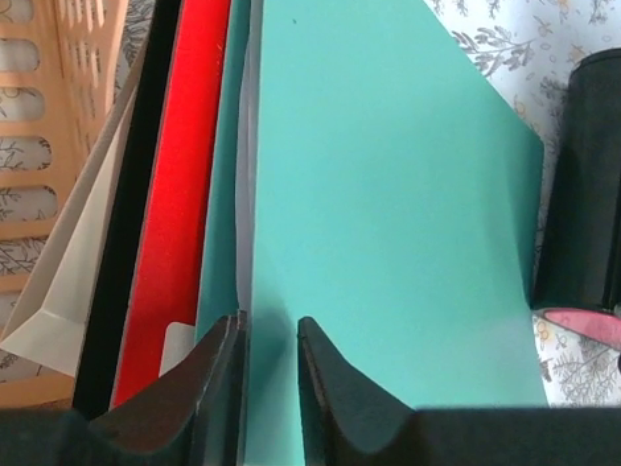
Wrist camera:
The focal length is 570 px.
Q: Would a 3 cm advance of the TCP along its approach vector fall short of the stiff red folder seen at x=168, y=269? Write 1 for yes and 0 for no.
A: 0
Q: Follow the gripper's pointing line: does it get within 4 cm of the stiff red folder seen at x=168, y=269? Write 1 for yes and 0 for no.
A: 1
